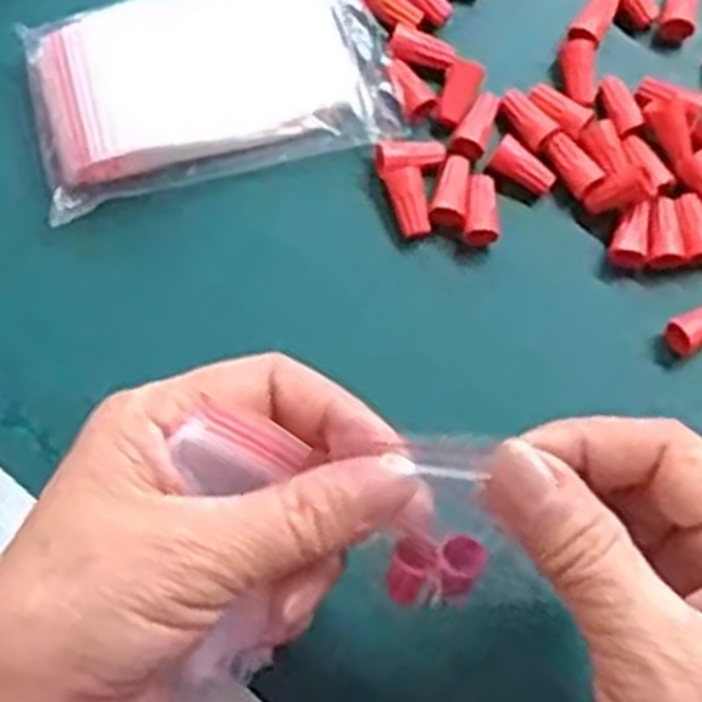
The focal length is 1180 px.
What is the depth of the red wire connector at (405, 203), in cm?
38.8
